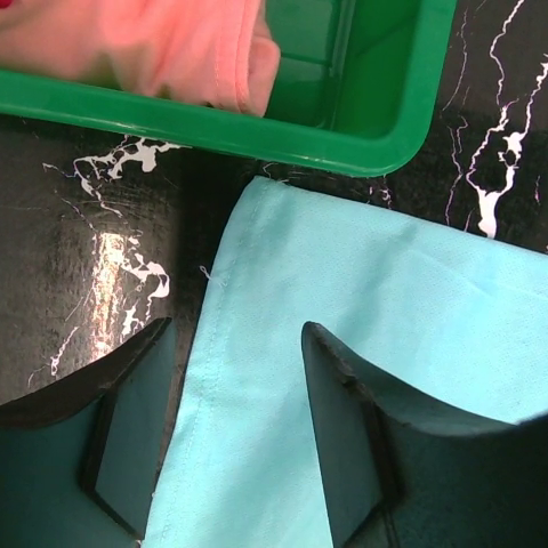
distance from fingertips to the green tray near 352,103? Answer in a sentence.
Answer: Measured from the fingertips, the green tray near 352,103 is 10.5 cm away.
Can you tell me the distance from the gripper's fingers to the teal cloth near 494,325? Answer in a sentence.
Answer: Distance from the claw tips to the teal cloth near 494,325 is estimated at 14.9 cm.
